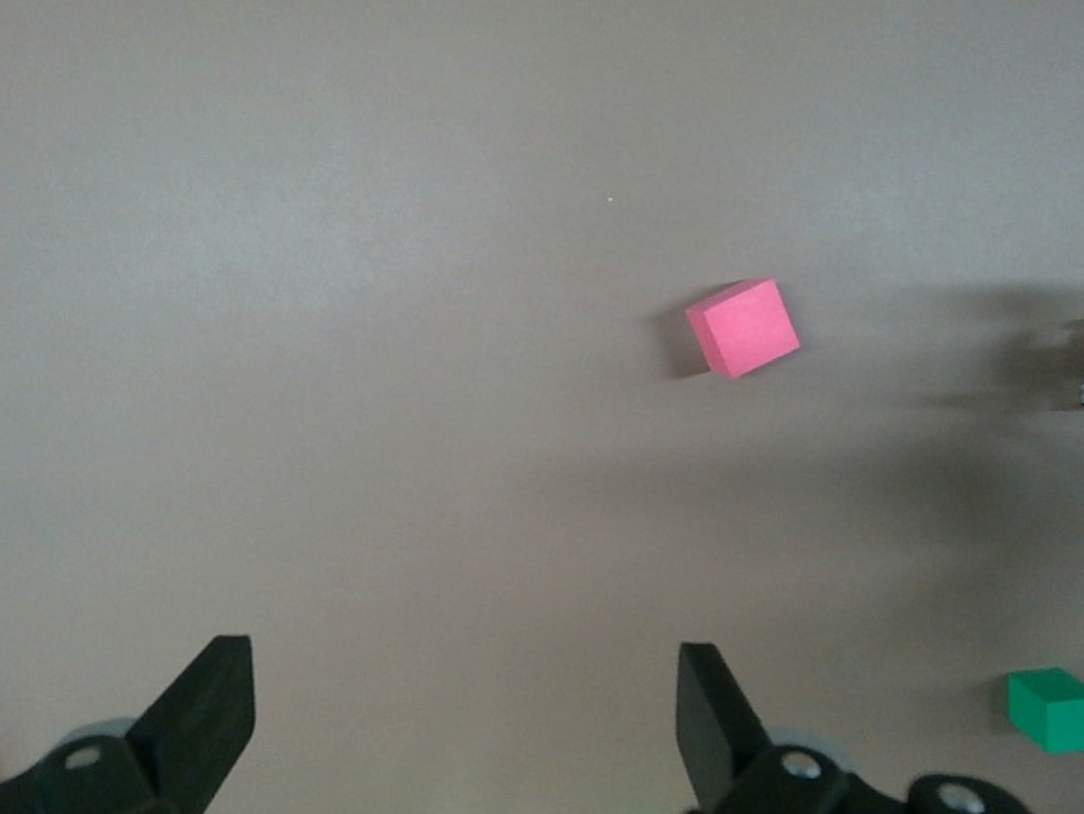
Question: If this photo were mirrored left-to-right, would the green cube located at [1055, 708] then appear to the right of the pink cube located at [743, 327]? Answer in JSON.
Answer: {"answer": "no"}

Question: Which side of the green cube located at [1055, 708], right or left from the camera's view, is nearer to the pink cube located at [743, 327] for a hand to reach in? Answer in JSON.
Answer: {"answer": "left"}

